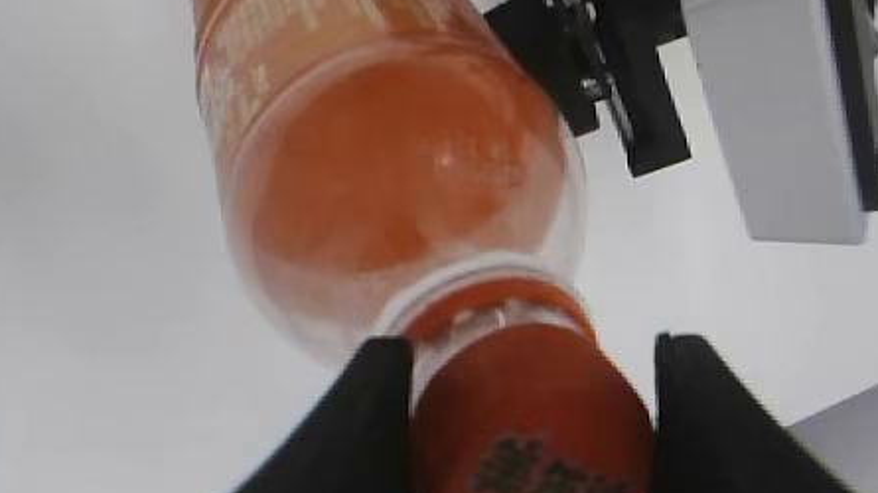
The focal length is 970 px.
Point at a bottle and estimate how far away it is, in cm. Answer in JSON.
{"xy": [385, 154], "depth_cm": 15.3}
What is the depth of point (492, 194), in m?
0.16
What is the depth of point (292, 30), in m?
0.18
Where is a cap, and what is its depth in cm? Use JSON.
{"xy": [535, 460], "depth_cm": 10.8}
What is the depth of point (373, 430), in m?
0.10
